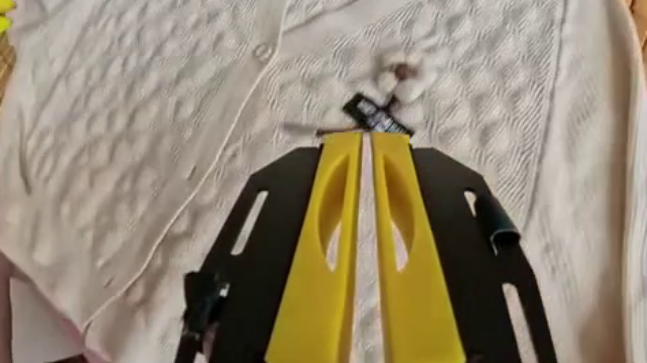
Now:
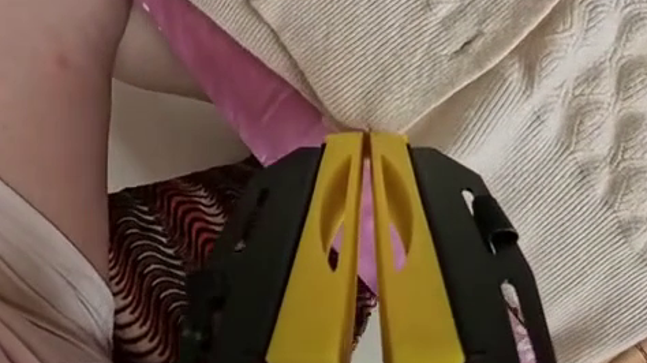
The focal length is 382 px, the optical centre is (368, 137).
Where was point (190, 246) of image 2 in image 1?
out of view
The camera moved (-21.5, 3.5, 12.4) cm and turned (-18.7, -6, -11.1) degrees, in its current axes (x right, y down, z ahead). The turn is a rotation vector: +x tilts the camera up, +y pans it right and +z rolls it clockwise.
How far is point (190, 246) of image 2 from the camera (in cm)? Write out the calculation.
Same point in image 1: out of view, so can't triangulate
Estimated depth ~ 34.8 cm
